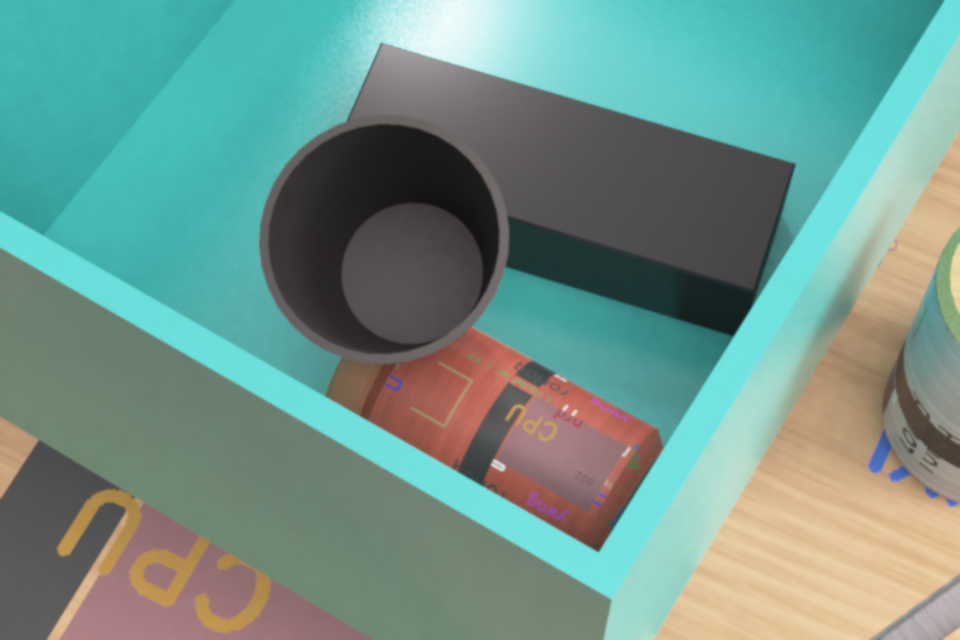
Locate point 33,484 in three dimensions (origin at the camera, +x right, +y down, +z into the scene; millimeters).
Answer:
(-169, 62, 803)

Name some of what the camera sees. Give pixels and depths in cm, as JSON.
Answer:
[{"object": "cup", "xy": [384, 239], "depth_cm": 76.0}, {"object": "jar", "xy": [510, 430], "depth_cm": 74.5}]

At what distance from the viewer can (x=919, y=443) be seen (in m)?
0.784

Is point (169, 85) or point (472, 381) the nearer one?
point (472, 381)

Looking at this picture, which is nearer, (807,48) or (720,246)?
(720,246)

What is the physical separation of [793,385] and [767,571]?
7.1 centimetres

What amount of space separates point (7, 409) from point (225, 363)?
19.4 centimetres

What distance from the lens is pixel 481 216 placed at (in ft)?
2.359

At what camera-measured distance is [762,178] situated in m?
0.819

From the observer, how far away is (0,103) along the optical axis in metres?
0.766

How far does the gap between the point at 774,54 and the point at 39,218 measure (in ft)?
1.020

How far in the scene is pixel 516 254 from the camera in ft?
2.730

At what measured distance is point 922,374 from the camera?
75.6cm

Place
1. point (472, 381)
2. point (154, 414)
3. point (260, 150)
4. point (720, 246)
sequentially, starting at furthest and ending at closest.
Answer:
point (260, 150), point (720, 246), point (472, 381), point (154, 414)

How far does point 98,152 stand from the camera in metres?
0.857

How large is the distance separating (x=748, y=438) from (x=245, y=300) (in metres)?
0.219

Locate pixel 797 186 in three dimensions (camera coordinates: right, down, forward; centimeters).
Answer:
(12.9, -5.4, 86.4)

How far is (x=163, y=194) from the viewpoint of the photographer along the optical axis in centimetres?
85.8
